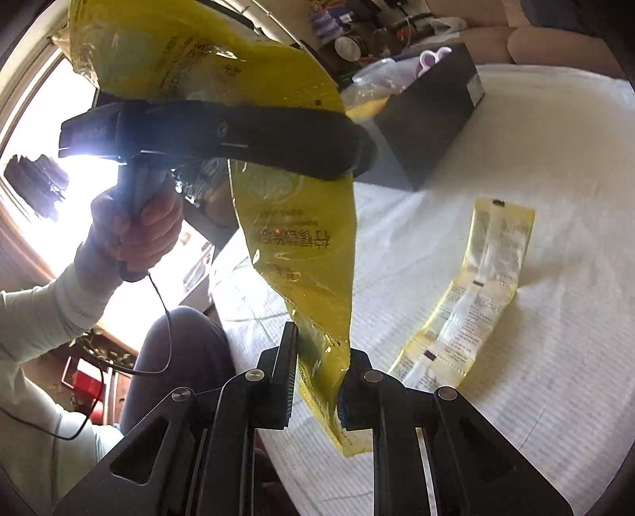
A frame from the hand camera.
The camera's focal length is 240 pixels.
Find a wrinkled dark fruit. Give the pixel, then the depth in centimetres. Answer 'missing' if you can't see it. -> missing
Between the surface at (197, 203) and the surface at (518, 287), what's closest to the camera? -> The surface at (518, 287).
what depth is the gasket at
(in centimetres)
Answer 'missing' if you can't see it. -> missing
